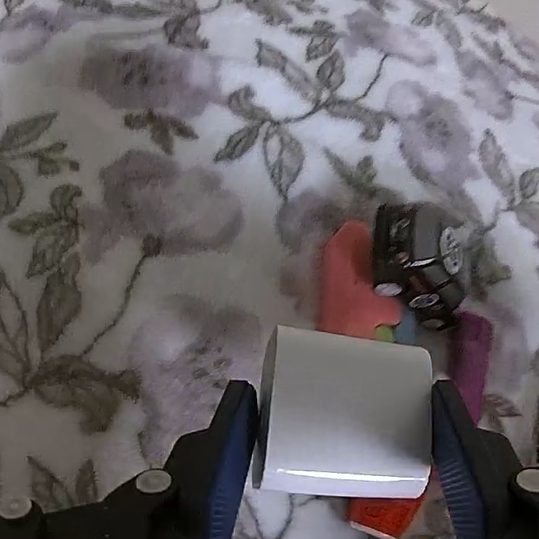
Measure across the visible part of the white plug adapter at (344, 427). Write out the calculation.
Physical span: about 4.1 cm
Opposite edges: (338, 496), (354, 337)
Span in the image = sqrt((354 - 338)^2 + (496 - 337)^2) = 160 px
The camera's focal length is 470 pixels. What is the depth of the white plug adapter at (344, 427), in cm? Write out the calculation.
Distance from the camera = focal length * physical span / span in the image = 470 * 4.1 / 160 = 12.0 cm
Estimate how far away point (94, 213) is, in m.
0.18
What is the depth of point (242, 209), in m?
0.21
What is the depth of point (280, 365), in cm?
11.3
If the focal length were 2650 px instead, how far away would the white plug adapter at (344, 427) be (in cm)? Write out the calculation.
Distance from the camera = focal length * physical span / span in the image = 2650 * 4.1 / 160 = 67.9 cm
